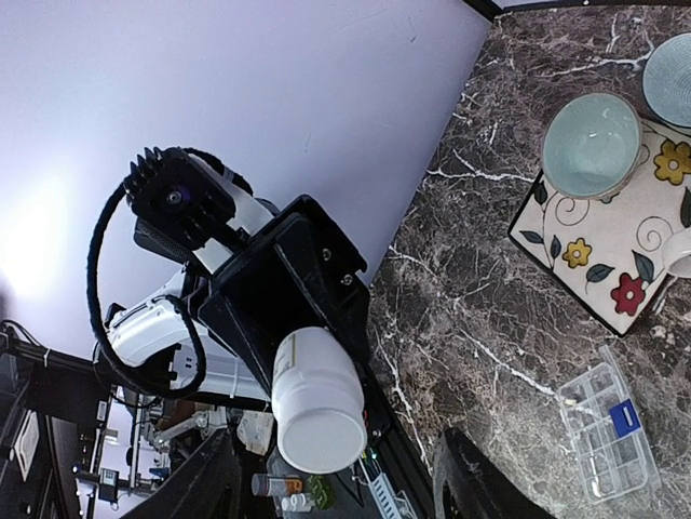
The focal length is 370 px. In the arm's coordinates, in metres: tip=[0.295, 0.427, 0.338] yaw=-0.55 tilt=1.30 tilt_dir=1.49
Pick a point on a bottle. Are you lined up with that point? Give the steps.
Bottle: pixel (316, 400)
Going straight down, the gripper lands at: (622, 424)
Error right in the picture ≈ -0.009 m
Error up in the picture ≈ 0.016 m
Picture right, in the arm's axes = (cos(yaw), sin(yaw)) = (cos(-0.55), sin(-0.55)) = (0.853, -0.523)
Picture up, in the arm's axes = (-sin(yaw), cos(yaw)) = (0.523, 0.853)
Move = error right * picture right + error up * picture up = -0.009 * (0.853, -0.523) + 0.016 * (0.523, 0.853) = (0.001, 0.018) m
Goal = tip + move = (0.295, 0.427) + (0.001, 0.018) = (0.296, 0.445) m
Length of the move = sqrt(0.001^2 + 0.018^2) = 0.018 m
Lined up (within 0.02 m)? 0.018 < 0.02, so yes
